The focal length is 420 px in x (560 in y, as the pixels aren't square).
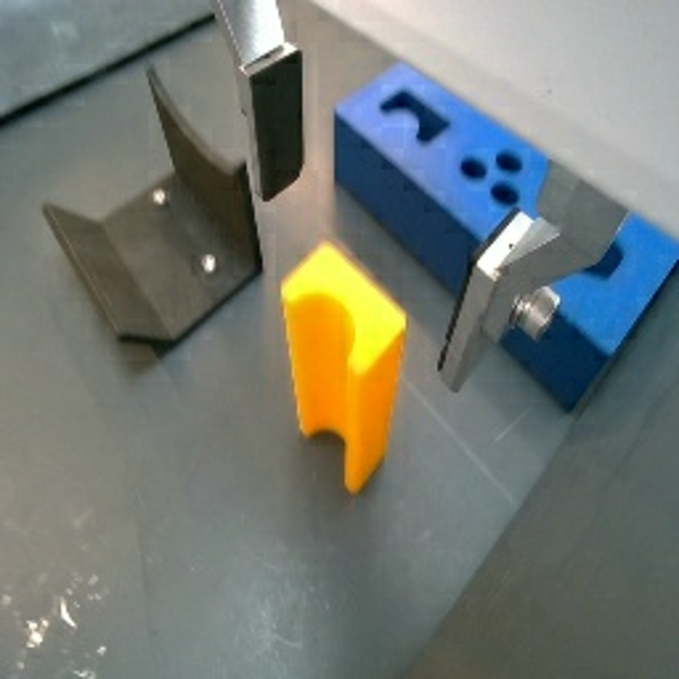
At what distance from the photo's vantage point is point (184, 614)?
21.3 cm

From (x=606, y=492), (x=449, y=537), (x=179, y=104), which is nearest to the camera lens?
(x=606, y=492)

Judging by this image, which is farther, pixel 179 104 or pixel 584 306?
pixel 179 104

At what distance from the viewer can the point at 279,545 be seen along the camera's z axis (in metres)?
0.228

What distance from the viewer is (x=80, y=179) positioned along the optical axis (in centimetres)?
36.6

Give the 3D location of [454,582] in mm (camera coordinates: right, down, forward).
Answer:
(65, 95, 218)

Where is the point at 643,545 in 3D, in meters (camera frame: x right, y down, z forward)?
(0.131, 0.064, 0.173)

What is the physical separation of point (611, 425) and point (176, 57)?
1.571ft

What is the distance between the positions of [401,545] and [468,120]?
0.233 m

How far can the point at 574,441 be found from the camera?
237mm

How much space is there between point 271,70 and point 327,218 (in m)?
0.219

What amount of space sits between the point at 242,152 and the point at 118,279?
150mm

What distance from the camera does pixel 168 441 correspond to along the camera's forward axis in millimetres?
256

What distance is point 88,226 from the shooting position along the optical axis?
31.2 centimetres

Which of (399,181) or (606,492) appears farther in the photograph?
(399,181)

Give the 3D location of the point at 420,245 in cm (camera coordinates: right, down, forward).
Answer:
(6.5, -5.4, 30.6)

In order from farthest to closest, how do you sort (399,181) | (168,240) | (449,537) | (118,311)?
1. (168,240)
2. (399,181)
3. (118,311)
4. (449,537)

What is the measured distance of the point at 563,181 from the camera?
8.4 centimetres

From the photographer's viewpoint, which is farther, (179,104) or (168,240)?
(179,104)

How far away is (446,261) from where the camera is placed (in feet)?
0.952

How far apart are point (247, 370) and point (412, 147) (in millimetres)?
165

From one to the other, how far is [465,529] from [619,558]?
0.243ft

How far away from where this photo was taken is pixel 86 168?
0.372 m
